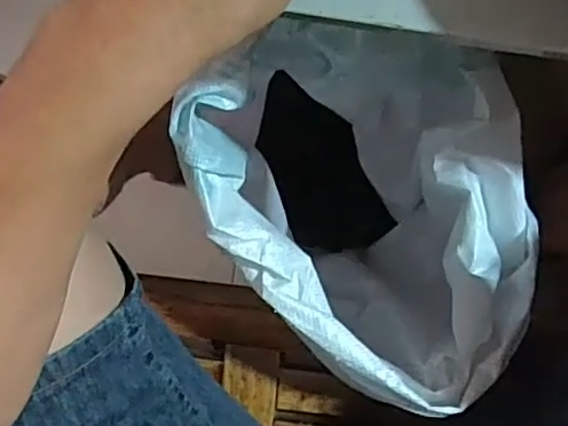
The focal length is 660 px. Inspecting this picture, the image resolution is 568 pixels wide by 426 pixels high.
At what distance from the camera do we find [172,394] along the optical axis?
419mm

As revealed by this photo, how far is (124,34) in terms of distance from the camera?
235 millimetres

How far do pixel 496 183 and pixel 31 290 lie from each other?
356 mm

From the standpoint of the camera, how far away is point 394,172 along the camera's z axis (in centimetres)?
65.1

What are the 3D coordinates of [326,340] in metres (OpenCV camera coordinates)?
(0.028, 0.082, 0.422)

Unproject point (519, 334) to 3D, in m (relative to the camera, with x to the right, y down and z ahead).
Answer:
(0.168, 0.087, 0.473)

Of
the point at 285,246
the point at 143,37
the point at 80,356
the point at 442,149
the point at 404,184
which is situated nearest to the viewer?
the point at 143,37

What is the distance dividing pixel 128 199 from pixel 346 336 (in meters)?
0.518

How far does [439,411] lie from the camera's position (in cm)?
42.8

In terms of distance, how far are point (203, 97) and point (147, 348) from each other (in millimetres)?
159

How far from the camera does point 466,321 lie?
473 mm

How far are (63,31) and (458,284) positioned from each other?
34.7 centimetres

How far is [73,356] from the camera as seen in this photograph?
1.157ft

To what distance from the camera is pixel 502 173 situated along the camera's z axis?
1.627 ft

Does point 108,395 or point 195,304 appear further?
point 195,304

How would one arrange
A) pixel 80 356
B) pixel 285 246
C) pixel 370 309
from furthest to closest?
pixel 370 309 > pixel 285 246 > pixel 80 356

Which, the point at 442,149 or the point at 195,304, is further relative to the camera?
the point at 195,304

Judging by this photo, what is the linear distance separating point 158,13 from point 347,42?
0.753 ft

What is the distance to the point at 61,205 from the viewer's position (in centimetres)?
25.8

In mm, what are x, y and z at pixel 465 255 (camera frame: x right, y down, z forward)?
(136, 32, 494)

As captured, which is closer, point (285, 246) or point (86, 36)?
point (86, 36)

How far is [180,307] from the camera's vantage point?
1.848ft

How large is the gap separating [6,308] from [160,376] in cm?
16.4
